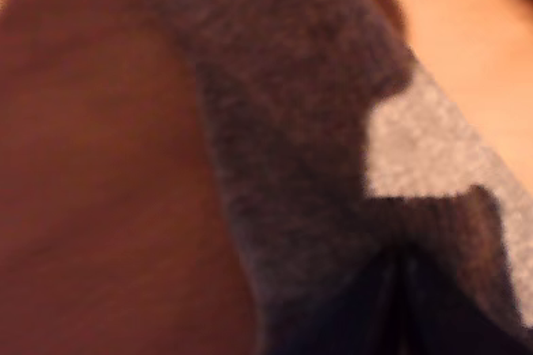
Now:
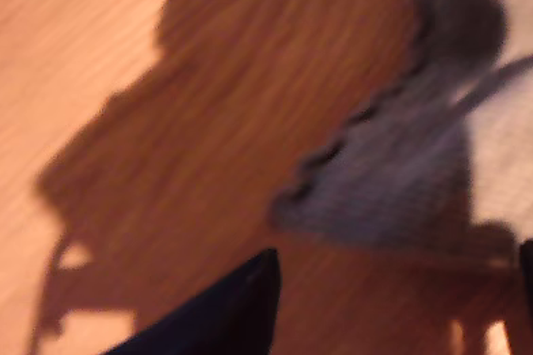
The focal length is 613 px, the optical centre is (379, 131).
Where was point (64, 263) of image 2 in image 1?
out of view
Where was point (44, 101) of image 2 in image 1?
out of view
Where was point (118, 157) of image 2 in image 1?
out of view
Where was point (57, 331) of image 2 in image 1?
out of view
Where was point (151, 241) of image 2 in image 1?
out of view
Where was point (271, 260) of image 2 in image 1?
on the gripper
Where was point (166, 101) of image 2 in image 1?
out of view
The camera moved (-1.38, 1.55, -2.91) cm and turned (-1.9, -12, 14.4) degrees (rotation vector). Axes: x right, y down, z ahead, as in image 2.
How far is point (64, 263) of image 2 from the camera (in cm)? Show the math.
Match in image 1: out of view, so can't triangulate
Depth by eye: about 17.9 cm
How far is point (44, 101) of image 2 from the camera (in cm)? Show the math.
Match in image 1: out of view, so can't triangulate
Depth by eye: about 18.4 cm
